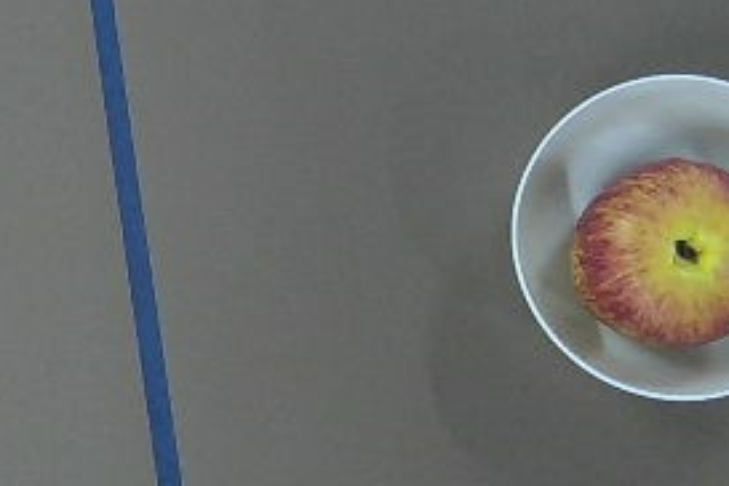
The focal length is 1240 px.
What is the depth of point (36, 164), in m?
0.53
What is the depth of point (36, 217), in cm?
53.0
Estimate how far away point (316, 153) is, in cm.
52.2
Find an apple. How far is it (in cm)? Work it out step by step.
Location: (674, 255)
Opposite edges: (675, 158), (675, 345)
Apparent size = 345 - 158 = 187 px
True size: about 6.8 cm
Depth = focal length * true size / apparent size = 1240 * 6.8 / 187 = 45.1 cm
